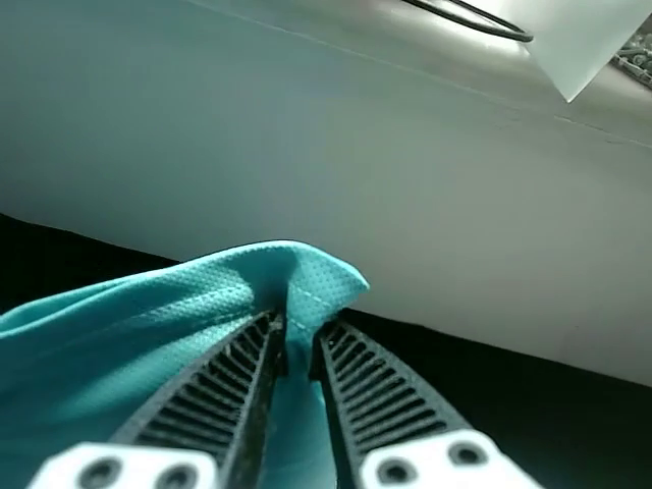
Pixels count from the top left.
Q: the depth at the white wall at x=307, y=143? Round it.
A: 35cm
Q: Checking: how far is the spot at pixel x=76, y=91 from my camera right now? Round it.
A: 36cm
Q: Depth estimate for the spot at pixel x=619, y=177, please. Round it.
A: 31cm
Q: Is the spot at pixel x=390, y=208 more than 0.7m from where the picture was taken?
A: no
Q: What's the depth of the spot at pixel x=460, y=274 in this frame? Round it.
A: 42cm
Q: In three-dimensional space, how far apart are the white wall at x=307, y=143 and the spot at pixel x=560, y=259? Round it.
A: 23cm
